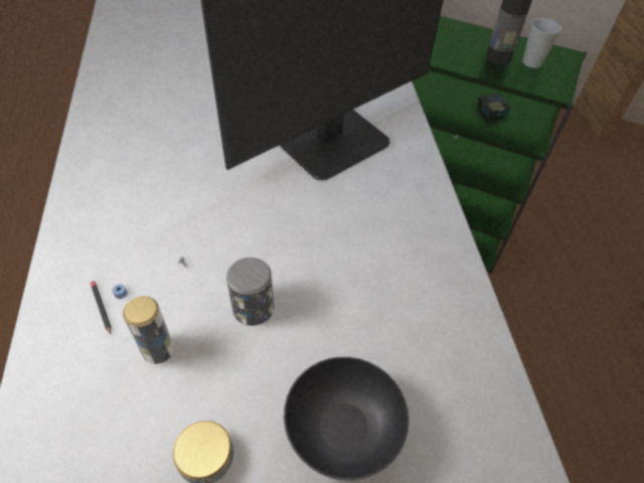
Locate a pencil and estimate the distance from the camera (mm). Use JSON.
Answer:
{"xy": [101, 307], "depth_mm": 942}

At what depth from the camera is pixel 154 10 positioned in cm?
158.0

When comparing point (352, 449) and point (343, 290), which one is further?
point (343, 290)

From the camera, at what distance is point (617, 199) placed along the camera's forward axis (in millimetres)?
2345

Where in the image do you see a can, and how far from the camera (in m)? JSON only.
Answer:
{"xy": [251, 291], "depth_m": 0.855}

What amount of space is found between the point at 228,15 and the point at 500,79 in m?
0.948

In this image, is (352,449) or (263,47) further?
(263,47)

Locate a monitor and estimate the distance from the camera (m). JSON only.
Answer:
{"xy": [312, 73], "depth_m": 1.041}

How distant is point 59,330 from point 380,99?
0.897 meters

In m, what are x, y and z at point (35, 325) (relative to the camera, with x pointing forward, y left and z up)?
(0.926, 0.494, -0.145)

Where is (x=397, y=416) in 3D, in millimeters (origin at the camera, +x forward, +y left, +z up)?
(814, -115, -265)

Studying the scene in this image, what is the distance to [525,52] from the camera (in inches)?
61.14

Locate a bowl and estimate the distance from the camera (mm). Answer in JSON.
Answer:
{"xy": [346, 418], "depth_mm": 839}

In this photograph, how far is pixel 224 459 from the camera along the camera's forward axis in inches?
30.12

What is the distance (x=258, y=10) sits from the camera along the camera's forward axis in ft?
2.843

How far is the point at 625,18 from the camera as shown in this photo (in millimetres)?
2329

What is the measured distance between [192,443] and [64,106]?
7.645 feet

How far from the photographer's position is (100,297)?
95.7 centimetres

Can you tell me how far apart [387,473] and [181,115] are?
36.30 inches

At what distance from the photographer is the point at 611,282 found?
6.786 ft
